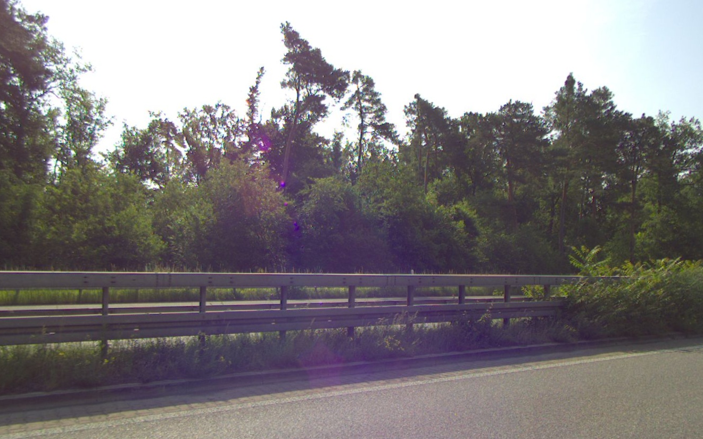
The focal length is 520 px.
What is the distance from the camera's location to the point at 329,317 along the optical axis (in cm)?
834

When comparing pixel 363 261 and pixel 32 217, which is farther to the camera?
pixel 363 261

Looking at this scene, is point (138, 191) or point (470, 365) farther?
point (138, 191)

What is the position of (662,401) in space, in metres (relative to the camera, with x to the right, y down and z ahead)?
(3.52, 2.00, 6.14)

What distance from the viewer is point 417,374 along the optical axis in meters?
7.29

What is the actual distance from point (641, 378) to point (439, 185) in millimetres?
64562

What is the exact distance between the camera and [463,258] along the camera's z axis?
47.8 meters

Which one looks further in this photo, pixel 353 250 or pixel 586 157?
pixel 586 157

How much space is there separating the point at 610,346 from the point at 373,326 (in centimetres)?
501

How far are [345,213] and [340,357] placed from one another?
31.6 meters

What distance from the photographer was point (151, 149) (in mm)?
64017

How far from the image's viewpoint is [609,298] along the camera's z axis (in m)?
12.0

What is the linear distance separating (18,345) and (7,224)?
2844cm

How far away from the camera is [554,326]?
10624 millimetres

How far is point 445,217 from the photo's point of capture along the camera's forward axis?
1751 inches

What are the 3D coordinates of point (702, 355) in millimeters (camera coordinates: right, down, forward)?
(6139, 2315, 9587)

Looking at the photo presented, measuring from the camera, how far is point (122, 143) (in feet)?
209

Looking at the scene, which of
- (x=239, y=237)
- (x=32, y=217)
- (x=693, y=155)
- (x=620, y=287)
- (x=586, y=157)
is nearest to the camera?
(x=620, y=287)

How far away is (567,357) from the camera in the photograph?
28.7ft

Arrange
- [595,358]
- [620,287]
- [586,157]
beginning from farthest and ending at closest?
[586,157] > [620,287] > [595,358]

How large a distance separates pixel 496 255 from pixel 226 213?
26.5 m

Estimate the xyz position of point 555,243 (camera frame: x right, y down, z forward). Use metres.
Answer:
(24.30, 2.85, 64.92)

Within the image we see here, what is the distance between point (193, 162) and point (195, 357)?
50.1 m
